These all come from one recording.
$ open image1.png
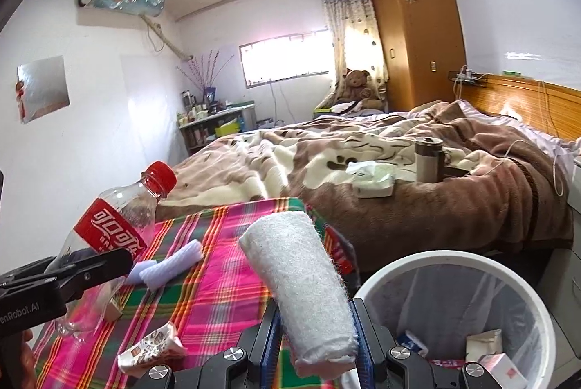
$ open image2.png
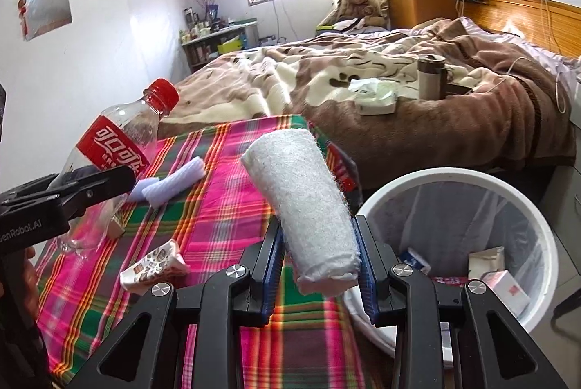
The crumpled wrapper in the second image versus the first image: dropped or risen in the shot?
risen
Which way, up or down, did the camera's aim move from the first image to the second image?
down
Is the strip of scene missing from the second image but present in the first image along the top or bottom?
top
